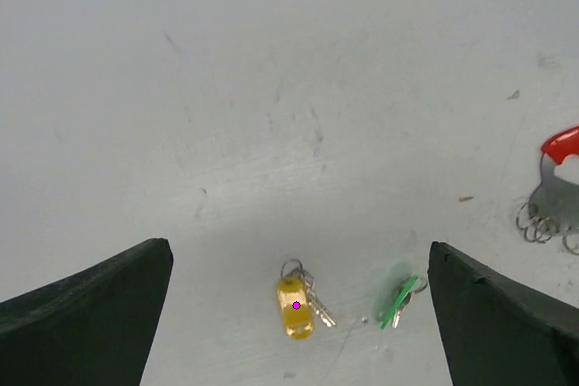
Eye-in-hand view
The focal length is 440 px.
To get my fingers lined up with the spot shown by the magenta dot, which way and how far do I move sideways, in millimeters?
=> From here, 9 millimeters to the left.
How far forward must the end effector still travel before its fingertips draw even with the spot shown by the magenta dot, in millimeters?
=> Close to 65 millimeters.
